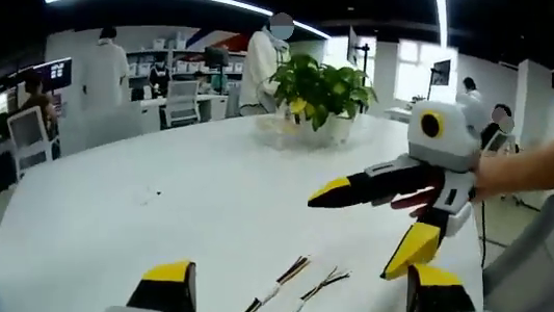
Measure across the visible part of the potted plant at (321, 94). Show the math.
Physical size ~ 32.4 cm
Edge pixels: (282, 64), (353, 119)
Size in pixels = sqrt((353 - 282)**2 + (119 - 64)**2) = 90 px
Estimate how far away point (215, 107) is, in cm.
313.5
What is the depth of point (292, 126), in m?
0.748
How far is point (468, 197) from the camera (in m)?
0.146
